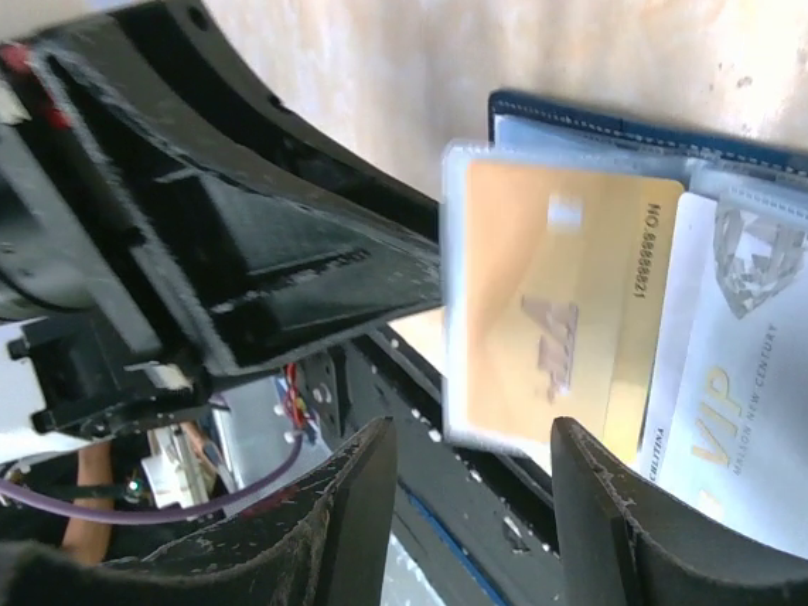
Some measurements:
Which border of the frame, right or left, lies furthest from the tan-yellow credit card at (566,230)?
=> Left.
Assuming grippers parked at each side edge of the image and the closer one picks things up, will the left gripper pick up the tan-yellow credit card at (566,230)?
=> No.
